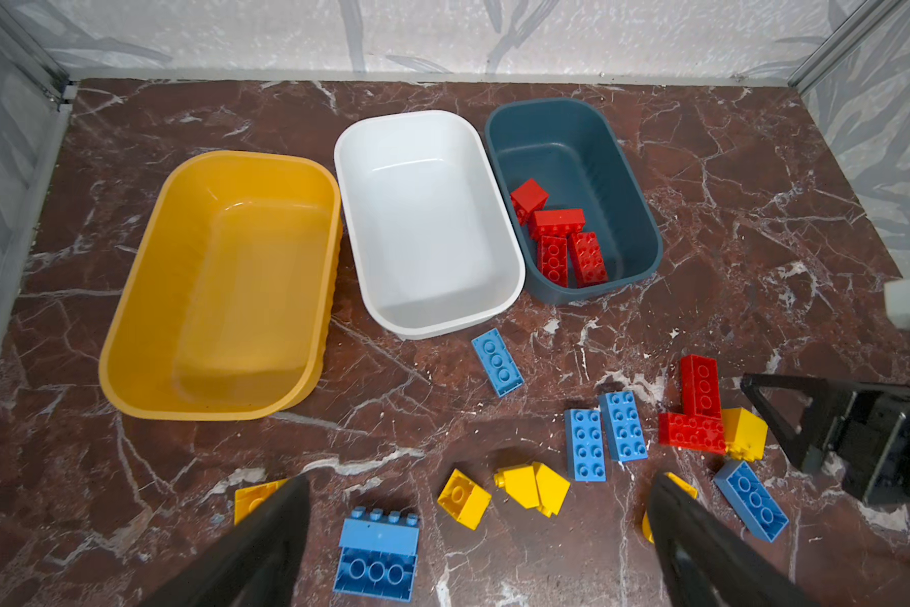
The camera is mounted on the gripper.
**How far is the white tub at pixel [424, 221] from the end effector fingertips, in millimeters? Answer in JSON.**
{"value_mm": 365}

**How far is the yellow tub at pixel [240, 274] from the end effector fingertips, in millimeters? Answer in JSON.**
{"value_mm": 386}

